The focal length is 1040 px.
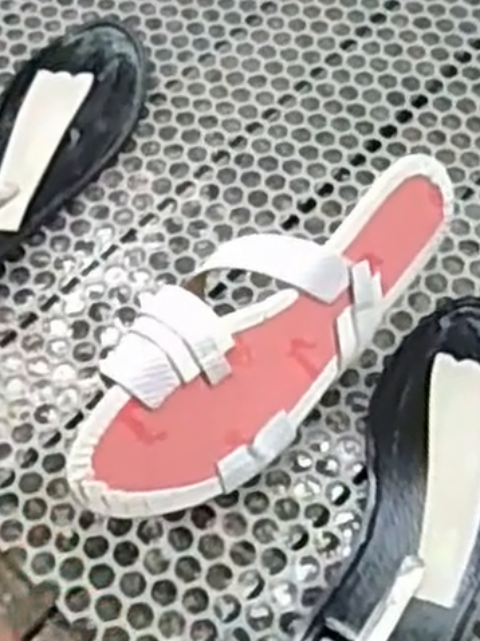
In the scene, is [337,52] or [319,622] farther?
[337,52]

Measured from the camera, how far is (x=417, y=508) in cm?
50.6

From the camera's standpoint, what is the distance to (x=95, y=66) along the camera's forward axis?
0.668 m

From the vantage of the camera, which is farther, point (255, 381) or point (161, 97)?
point (161, 97)

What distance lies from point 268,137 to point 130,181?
0.294 feet

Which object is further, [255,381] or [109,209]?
[109,209]

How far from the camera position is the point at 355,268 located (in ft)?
1.687

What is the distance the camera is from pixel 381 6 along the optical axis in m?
0.685

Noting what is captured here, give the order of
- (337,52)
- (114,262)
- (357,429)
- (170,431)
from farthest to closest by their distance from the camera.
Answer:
(337,52) → (114,262) → (357,429) → (170,431)

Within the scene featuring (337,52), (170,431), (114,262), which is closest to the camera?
(170,431)

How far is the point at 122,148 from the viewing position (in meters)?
0.638

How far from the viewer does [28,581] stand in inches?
20.06

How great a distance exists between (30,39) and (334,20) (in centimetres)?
20.7

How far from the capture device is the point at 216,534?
51.4 cm

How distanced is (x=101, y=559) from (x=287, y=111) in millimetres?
298

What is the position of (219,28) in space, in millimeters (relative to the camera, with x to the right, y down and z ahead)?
(-14, -195, 681)

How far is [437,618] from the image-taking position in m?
0.479

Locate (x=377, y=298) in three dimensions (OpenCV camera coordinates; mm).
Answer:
(69, -12, 526)

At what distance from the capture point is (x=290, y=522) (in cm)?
51.7

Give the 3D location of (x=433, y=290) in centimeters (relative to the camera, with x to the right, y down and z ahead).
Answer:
(10.8, -1.7, 57.7)

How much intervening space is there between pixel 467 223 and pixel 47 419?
0.259 m

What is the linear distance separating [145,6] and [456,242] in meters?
0.278

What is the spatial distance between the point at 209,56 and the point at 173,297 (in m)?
0.240
